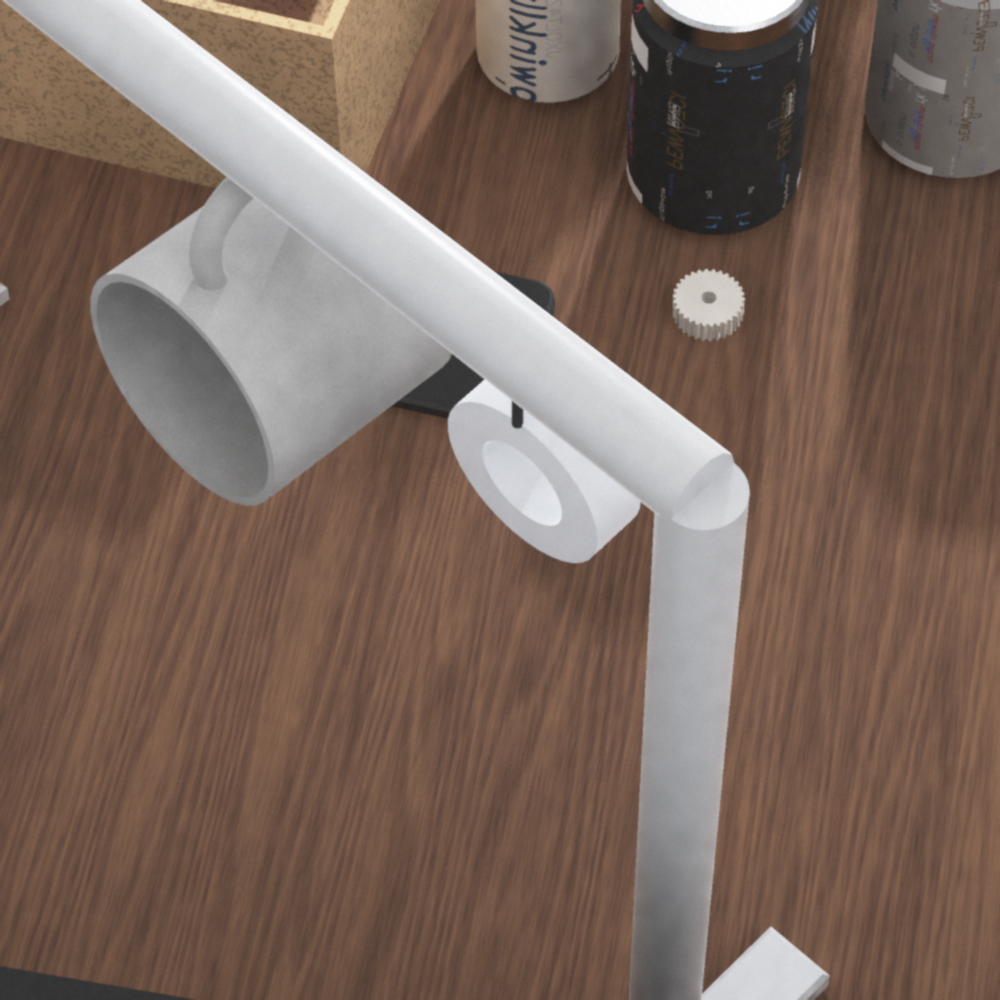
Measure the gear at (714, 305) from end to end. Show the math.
Real size ≈ 3.1 cm
Endpoints: (672, 305), (743, 305)
Size in the image = 743 - 672 = 71 px
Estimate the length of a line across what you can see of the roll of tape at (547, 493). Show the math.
Real size ≈ 6.1 cm
Endpoints: (449, 416), (608, 541)
Size in the image = sqrt((608 - 449)^2 + (541 - 416)^2) = 202 px
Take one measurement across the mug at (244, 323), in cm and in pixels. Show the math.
Real size ≈ 8.4 cm
Endpoints: (170, 229), (340, 443)
Size in the image = sqrt((340 - 170)^2 + (443 - 229)^2) = 273 px
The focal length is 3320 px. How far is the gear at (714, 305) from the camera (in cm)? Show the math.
Distance from the camera = focal length * real size / size in the image = 3320 * 3.1 / 71 = 145.0 cm
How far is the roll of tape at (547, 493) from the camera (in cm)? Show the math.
Distance from the camera = focal length * real size / size in the image = 3320 * 6.1 / 202 = 100.3 cm
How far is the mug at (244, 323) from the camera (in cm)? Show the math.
Distance from the camera = focal length * real size / size in the image = 3320 * 8.4 / 273 = 102.2 cm
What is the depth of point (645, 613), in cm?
136.1
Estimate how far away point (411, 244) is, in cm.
93.1
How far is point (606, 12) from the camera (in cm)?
147.4
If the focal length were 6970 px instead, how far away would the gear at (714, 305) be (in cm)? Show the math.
Distance from the camera = focal length * real size / size in the image = 6970 * 3.1 / 71 = 304.3 cm
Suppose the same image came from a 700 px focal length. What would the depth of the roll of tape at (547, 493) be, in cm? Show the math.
Distance from the camera = focal length * real size / size in the image = 700 * 6.1 / 202 = 21.1 cm
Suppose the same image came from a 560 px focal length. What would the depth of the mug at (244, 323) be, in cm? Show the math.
Distance from the camera = focal length * real size / size in the image = 560 * 8.4 / 273 = 17.2 cm
